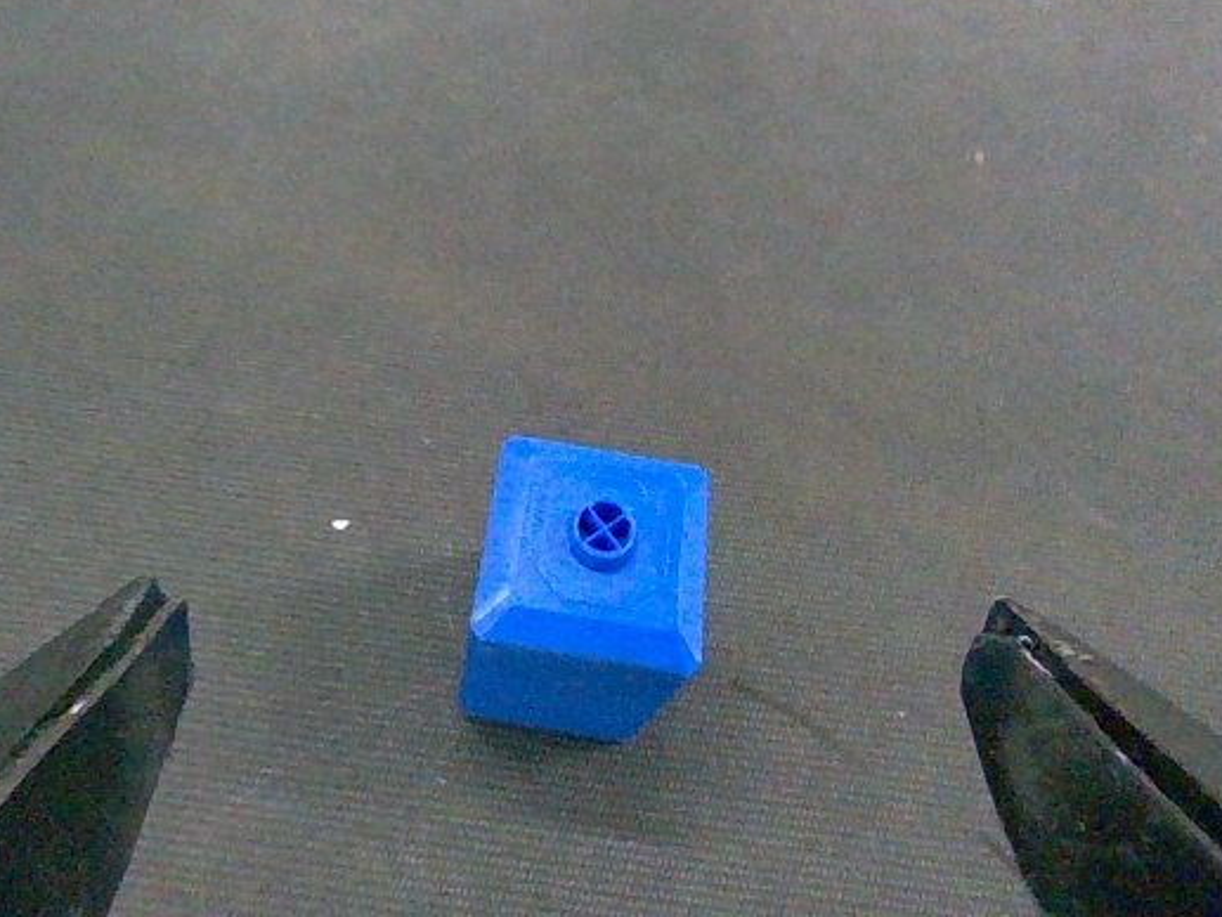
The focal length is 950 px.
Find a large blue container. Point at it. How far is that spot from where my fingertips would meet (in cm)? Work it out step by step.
Where the fingertips would meet: at (587, 586), depth ≈ 10.0 cm
Large blue container: at (587, 627), depth ≈ 17.9 cm
Forward = object depth - fingertip depth = 17.9 - 10.0 = 7.9 cm
Right of the fingertips ≈ 0.7 cm
Down from the fingertips ≈ 2.6 cm
Distance = √(forward² + right² + down²) = √(7.9² + 0.7² + 2.6²) = 8.3 cm
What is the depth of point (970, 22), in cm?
42.7
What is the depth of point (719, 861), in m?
0.221
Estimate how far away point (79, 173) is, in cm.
32.9
